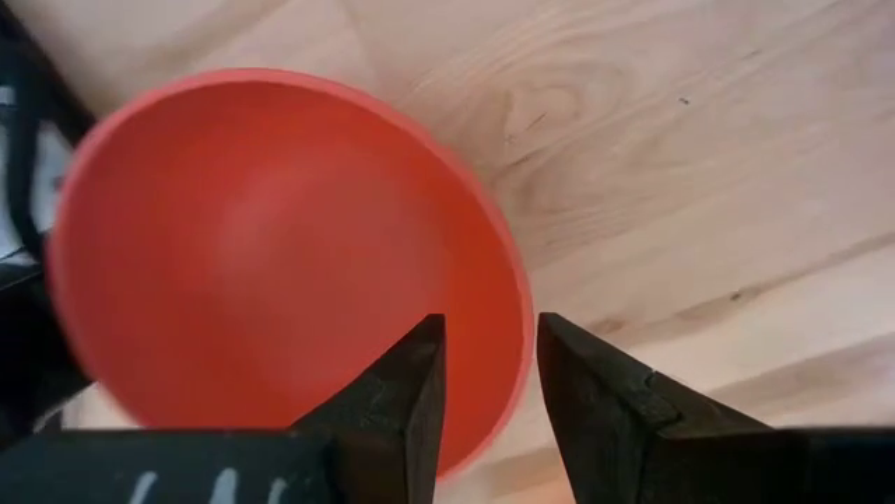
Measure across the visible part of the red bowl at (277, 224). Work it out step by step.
True size ≈ 14.4 cm
Edge pixels: (57, 222), (531, 301)
Size in pixels = sqrt((531 - 57)^2 + (301 - 222)^2) = 481 px
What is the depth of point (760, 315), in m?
0.202
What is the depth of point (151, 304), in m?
0.166
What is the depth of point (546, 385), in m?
0.097
